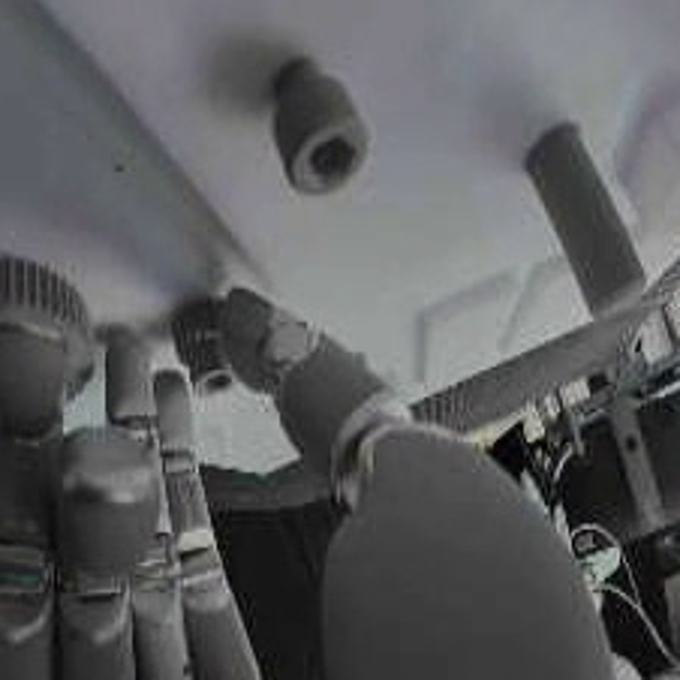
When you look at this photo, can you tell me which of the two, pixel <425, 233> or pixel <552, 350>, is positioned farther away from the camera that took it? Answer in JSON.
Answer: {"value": "pixel <552, 350>"}
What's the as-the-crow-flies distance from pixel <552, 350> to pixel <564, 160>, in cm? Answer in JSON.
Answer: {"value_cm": 35.2}
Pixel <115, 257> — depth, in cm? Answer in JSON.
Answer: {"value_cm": 9.2}
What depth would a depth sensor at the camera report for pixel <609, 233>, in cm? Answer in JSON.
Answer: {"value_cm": 8.6}
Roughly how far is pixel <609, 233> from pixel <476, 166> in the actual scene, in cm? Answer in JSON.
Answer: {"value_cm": 3.3}
